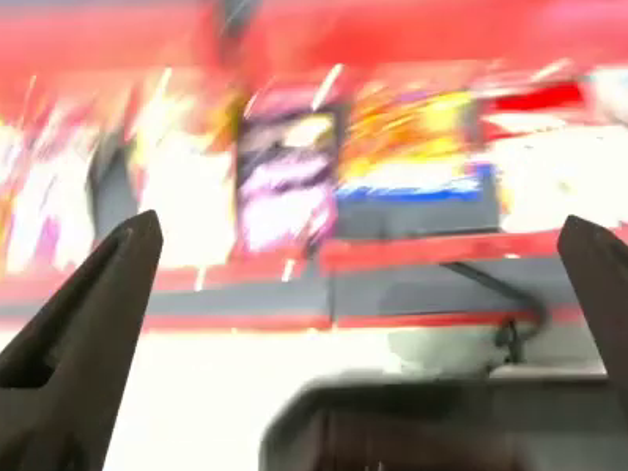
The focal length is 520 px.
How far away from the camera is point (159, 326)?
2.324ft

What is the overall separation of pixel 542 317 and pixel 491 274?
85mm

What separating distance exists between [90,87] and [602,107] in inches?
22.36

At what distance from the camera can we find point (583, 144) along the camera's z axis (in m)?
0.60

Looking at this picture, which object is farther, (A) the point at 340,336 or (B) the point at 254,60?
(A) the point at 340,336

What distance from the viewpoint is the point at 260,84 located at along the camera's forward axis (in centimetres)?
25.5

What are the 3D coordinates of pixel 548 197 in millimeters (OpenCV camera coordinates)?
(279, -44, 610)

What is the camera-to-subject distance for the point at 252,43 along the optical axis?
0.796 feet

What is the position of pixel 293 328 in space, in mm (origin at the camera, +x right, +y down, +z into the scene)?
(-27, 123, 675)

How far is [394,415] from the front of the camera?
0.971 feet

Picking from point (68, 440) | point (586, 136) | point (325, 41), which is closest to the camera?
point (68, 440)

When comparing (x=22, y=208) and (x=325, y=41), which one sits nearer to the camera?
(x=325, y=41)

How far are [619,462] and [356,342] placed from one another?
416 millimetres

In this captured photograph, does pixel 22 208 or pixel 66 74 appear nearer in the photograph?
pixel 66 74

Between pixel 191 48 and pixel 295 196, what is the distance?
15.54 inches

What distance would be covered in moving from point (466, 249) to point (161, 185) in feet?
1.28

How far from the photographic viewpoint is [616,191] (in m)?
0.61

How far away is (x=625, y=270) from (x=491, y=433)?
0.21m

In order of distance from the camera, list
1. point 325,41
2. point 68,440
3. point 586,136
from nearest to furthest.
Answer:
point 68,440, point 325,41, point 586,136

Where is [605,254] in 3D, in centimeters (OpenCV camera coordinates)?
(6.3, 0.4, 11.0)

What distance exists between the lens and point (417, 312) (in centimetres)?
66.2

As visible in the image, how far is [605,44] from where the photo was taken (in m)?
0.24

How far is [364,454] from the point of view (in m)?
0.29
